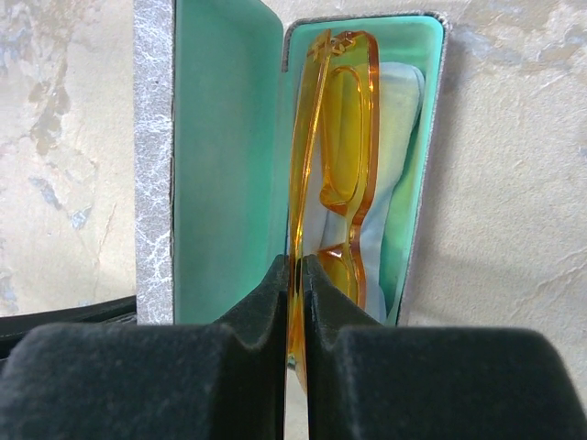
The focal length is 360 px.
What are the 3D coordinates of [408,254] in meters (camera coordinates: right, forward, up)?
(0.046, 0.154, -0.013)

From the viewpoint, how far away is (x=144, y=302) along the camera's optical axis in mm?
118

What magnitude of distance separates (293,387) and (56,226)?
0.715 ft

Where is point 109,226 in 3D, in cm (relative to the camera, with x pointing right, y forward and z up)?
(-13.1, 24.7, -0.1)

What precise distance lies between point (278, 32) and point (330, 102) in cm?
4.2

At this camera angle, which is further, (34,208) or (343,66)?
(34,208)

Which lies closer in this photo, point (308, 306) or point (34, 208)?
point (308, 306)

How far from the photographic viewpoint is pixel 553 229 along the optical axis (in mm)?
136

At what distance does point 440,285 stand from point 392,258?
0.03 meters

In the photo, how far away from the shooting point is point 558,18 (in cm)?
12.6

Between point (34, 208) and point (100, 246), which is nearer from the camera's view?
point (100, 246)

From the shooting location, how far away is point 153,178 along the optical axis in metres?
0.11

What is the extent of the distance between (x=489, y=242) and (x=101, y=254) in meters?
0.25

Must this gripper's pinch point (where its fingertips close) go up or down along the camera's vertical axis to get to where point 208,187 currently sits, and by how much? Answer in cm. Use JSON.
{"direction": "up", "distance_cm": 2.9}

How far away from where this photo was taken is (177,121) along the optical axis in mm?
103

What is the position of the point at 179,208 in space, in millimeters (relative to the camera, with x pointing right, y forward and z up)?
(-37, 110, 5)

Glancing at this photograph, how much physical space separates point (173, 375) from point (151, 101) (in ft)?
0.30

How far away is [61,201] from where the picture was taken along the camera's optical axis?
0.874ft

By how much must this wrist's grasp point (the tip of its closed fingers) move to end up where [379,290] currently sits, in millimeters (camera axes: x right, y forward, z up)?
(36, 6, -12)

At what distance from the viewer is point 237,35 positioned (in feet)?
0.41

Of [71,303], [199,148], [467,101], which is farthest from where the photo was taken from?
[71,303]

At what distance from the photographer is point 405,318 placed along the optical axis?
0.547 feet

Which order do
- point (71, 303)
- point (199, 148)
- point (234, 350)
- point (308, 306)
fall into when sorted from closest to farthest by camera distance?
point (234, 350)
point (308, 306)
point (199, 148)
point (71, 303)

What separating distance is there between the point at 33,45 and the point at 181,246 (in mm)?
247

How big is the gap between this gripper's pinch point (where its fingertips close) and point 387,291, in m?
0.04

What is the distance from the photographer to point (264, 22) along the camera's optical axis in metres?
0.14

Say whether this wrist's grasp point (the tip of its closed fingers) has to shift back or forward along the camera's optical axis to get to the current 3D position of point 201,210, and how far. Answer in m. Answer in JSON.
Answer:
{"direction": "back", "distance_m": 0.028}
